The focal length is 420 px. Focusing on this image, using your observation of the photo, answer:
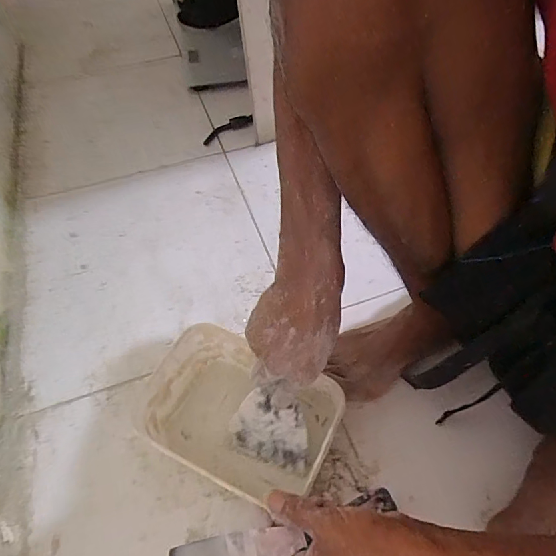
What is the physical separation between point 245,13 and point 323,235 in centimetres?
46.6

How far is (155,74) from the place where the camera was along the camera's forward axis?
1161 mm

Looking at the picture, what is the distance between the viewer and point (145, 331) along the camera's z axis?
1.929ft

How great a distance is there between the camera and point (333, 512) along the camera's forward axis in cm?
33.4

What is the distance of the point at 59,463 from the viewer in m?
0.491

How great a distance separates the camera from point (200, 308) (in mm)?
604

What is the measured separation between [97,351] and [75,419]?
0.092 m

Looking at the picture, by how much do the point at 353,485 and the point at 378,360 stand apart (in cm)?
13.9

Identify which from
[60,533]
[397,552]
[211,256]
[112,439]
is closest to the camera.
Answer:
[397,552]

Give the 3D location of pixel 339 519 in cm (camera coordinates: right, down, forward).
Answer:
(5.0, 19.5, 32.9)

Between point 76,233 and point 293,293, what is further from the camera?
point 76,233

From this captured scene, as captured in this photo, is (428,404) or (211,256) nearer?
(428,404)

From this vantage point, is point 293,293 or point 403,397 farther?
point 403,397

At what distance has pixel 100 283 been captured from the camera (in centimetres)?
65.0

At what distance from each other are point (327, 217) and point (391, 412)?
272 mm

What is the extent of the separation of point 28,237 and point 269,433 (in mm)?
541

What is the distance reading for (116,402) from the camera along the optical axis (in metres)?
0.532

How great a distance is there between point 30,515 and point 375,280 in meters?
0.500

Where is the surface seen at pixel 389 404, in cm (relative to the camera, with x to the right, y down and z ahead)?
(13.3, 15.0, 48.0)

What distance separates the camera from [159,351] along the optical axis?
569 mm

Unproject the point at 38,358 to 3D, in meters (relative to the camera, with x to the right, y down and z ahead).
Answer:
(-0.313, 0.107, 0.576)

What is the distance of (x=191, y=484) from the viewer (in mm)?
465

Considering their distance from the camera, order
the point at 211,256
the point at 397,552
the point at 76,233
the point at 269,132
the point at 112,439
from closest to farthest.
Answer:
the point at 397,552 < the point at 112,439 < the point at 211,256 < the point at 76,233 < the point at 269,132
